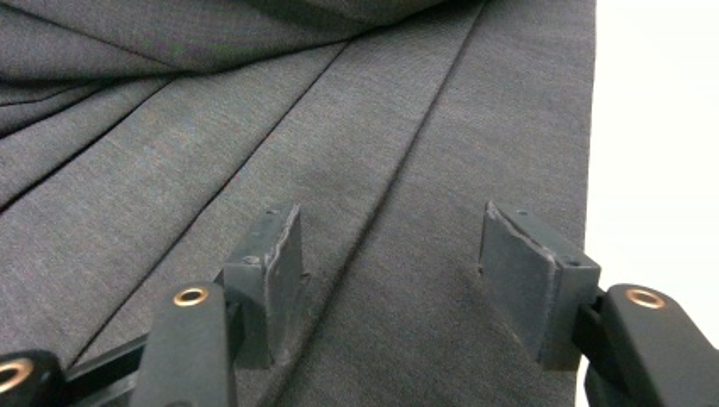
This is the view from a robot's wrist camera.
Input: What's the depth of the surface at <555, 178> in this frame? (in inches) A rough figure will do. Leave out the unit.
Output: 5
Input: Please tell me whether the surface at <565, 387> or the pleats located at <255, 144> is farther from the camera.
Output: pleats located at <255, 144>
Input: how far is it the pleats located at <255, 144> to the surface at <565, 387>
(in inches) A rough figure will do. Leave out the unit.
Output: 5
